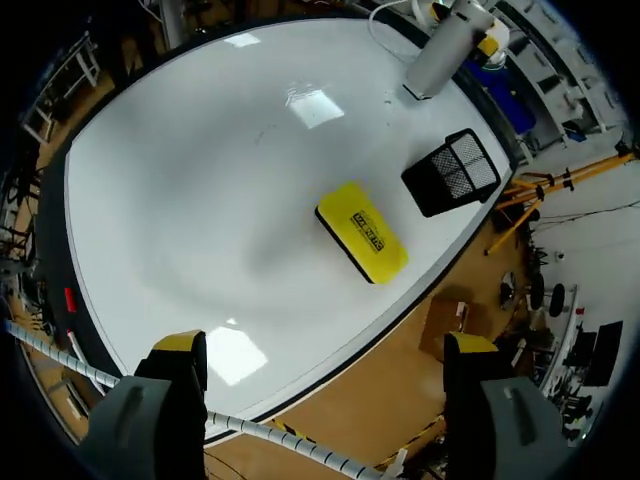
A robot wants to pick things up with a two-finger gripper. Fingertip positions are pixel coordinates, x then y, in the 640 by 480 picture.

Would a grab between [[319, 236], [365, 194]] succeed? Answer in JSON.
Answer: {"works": true}

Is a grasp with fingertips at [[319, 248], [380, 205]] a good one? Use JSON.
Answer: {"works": true}

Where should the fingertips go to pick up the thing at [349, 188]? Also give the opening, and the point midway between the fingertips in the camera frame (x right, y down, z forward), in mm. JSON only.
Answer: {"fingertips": [[334, 261], [387, 219]], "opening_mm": 82, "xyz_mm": [41, -6, 231]}

